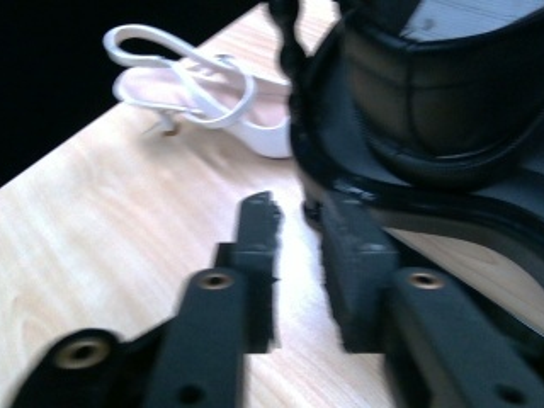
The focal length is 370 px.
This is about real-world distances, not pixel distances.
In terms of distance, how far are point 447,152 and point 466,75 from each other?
0.045 m

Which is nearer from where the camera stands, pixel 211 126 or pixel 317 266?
pixel 317 266

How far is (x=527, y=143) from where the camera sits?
14.7cm

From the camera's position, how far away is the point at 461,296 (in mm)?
66

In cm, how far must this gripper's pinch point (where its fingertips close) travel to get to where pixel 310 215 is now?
18.1

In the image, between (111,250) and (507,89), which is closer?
(507,89)

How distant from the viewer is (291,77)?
0.613 feet

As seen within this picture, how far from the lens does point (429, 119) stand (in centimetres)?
12.1

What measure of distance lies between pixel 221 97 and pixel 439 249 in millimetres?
230

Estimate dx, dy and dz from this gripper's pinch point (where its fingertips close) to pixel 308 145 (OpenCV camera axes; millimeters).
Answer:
(12, -39, 91)

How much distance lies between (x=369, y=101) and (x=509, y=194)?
0.081 m

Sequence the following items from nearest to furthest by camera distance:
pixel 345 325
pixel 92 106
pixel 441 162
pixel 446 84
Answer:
pixel 345 325 → pixel 446 84 → pixel 441 162 → pixel 92 106

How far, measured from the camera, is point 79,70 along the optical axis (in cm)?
60.4

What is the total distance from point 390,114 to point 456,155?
0.036 meters

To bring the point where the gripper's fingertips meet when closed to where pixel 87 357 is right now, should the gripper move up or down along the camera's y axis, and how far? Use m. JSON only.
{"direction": "down", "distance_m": 0.018}

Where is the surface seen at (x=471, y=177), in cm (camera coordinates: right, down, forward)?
(8.2, -1.1, 15.3)

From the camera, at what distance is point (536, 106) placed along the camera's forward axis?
0.130 m

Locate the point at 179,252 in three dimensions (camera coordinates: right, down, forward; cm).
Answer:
(-7.8, 4.1, 31.0)

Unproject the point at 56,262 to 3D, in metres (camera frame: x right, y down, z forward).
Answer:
(-0.194, 0.053, 0.329)

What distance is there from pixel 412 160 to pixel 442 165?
0.46 inches

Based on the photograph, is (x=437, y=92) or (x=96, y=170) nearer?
(x=437, y=92)

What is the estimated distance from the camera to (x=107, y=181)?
0.371m

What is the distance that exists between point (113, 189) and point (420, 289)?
34.9 cm

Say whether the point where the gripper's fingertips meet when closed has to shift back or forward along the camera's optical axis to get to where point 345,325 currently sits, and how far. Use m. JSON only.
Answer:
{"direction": "back", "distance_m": 0.033}

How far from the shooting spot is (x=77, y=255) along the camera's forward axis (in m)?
0.328

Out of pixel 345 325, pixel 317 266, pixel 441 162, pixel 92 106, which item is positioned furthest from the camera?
pixel 92 106

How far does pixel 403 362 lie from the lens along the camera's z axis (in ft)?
0.220
